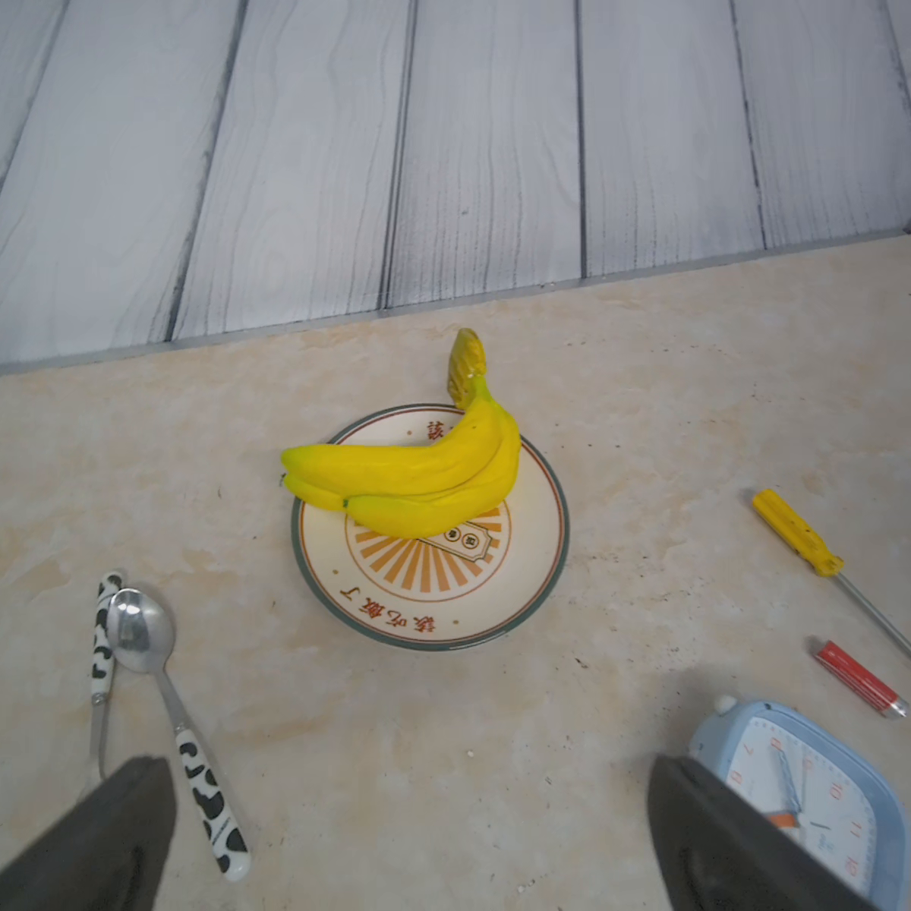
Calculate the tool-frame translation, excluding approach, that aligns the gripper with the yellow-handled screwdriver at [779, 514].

27.9 centimeters to the right, 9.7 centimeters down

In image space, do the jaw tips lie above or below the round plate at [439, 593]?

below

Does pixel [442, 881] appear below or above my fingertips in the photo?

below

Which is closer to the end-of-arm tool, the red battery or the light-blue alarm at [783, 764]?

the light-blue alarm

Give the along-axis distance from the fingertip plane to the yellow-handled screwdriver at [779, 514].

25.7 centimeters

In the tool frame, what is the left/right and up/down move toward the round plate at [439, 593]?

3.1 centimeters to the right, 13.0 centimeters down

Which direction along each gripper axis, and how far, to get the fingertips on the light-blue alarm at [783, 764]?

20.2 centimeters to the right, 15.2 centimeters down, 11.2 centimeters forward

